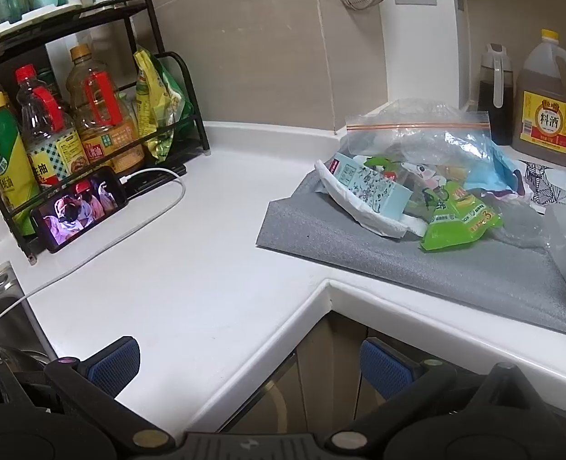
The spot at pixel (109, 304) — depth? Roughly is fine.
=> 34 cm
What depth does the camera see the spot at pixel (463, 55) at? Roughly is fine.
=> 54 cm
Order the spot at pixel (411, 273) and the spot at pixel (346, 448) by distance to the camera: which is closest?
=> The spot at pixel (346, 448)
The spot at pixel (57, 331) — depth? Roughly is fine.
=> 31 cm
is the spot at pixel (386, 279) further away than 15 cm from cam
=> Yes
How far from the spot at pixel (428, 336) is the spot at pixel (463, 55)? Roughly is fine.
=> 56 cm
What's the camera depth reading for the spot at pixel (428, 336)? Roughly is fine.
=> 27 cm
